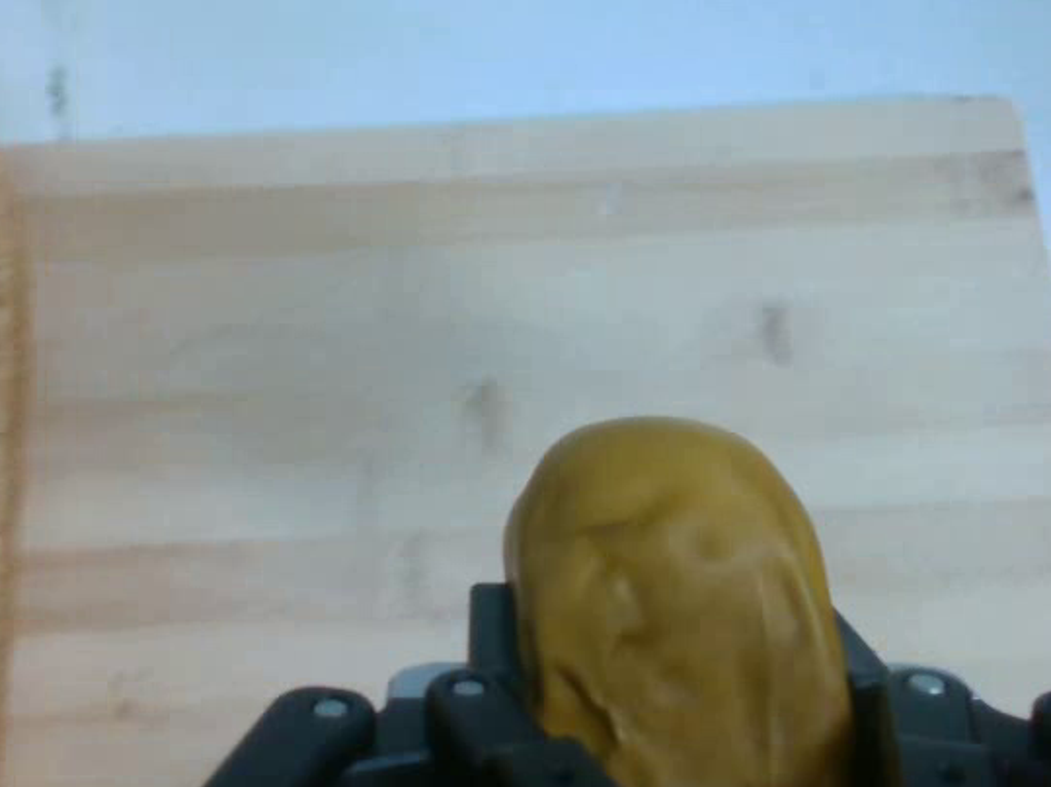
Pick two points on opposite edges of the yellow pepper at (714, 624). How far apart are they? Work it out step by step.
True span: about 4.0 cm
Endpoints: (522, 660), (831, 603)
Span in the image = sqrt((831 - 522)^2 + (660 - 603)^2) = 314 px
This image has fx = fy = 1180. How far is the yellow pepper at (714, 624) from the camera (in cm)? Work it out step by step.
Distance = focal length * true span / span in the image = 1180 * 4.0 / 314 = 15.0 cm
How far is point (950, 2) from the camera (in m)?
0.430
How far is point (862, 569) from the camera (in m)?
0.366
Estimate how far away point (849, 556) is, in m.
0.367
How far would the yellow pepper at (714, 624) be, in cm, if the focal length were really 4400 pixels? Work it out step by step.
Distance = focal length * true span / span in the image = 4400 * 4.0 / 314 = 56.1 cm
